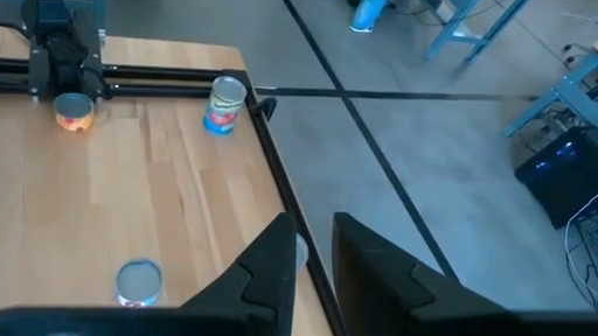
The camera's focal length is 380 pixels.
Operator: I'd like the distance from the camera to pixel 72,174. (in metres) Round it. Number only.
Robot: 0.6
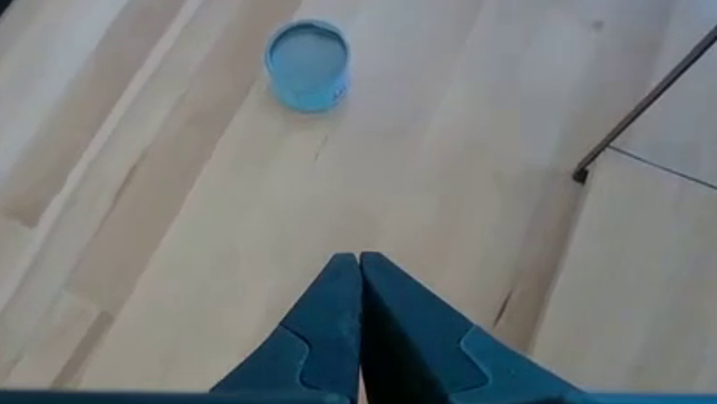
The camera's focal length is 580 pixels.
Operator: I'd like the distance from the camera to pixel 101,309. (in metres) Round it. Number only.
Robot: 0.4
